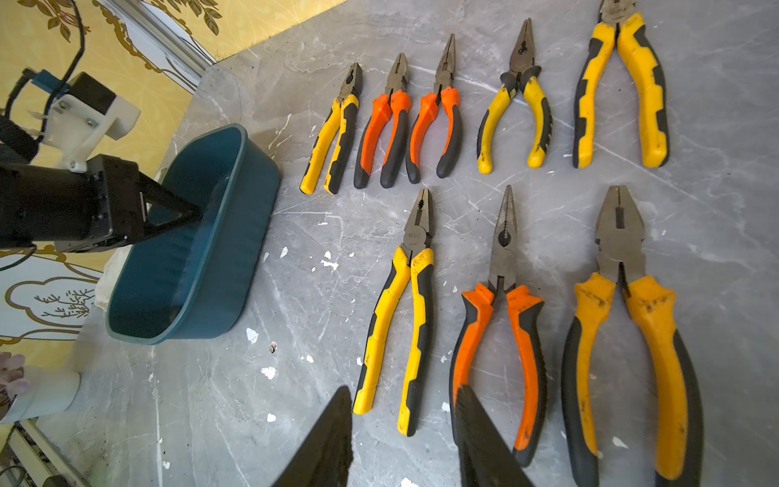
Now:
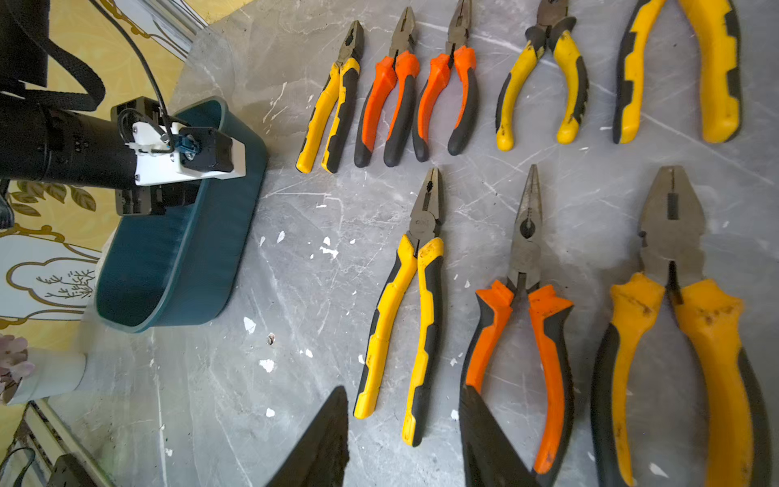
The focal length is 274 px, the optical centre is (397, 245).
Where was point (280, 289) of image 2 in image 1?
[282, 300]
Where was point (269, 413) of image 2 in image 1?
[270, 418]
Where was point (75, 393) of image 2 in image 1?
[66, 413]
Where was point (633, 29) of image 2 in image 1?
[585, 77]
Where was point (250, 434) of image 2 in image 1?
[250, 440]
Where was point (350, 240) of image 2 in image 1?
[349, 254]
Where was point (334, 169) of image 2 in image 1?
[335, 191]
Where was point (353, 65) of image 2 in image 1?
[353, 100]
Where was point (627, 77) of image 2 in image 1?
[581, 114]
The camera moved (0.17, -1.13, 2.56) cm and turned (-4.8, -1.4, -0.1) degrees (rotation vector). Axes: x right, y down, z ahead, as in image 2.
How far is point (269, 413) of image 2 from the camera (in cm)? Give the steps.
Same point in image 1: (270, 418)
Lens distortion: small, but non-square pixels can throw off triangulation
Estimated depth: about 24.0 cm
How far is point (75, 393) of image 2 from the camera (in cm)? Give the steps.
Same point in image 1: (66, 413)
Lens distortion: small, but non-square pixels can throw off triangulation
Estimated depth: about 40.3 cm
